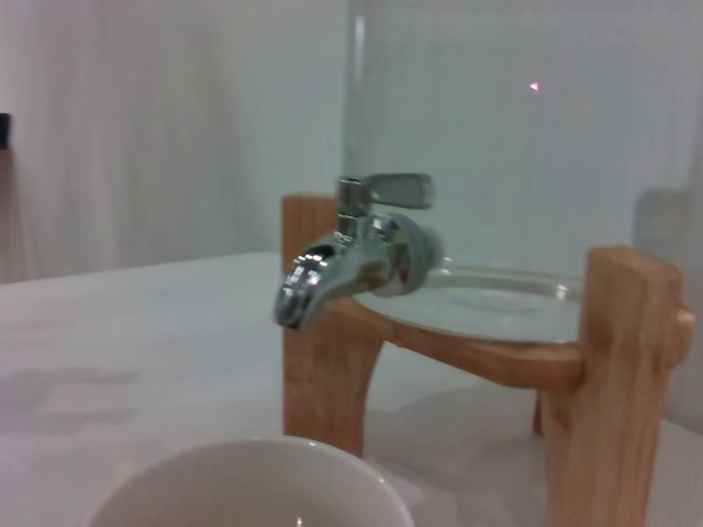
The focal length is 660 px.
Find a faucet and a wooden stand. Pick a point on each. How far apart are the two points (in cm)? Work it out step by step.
Faucet: at (385, 255), depth ≈ 25.7 cm
Wooden stand: at (601, 383), depth ≈ 23.7 cm
Offset across the image ≈ 8.8 cm
Depth offset = 25.7 - 23.7 = 2.0 cm
Total distance = √(offset across the image² + depth offset²) = √(8.8² + 2.0²) = 9.0 cm
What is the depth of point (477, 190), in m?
0.252
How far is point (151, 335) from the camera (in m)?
0.562
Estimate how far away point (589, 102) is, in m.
0.252
